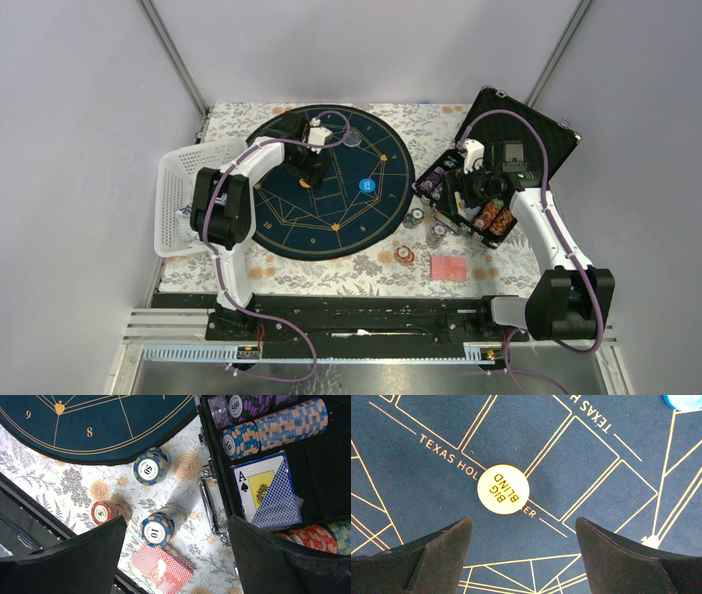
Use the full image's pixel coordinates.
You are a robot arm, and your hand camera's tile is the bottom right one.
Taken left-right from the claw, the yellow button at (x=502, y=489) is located 2 cm to the left.
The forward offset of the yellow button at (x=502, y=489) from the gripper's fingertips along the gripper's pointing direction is 4 cm.
